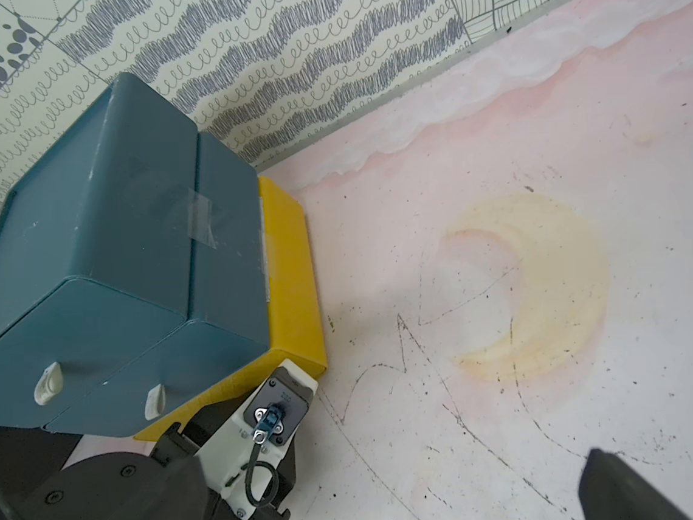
<question>Please report the left/right offset of the yellow lowest drawer at (293, 268) from the gripper.</question>
<answer>left by 0.098 metres</answer>
<question>Along the gripper's pointing direction, would the yellow lowest drawer at (293, 268) lie beyond a 0.1 metres advance? Return a boolean.</question>
<answer>true</answer>
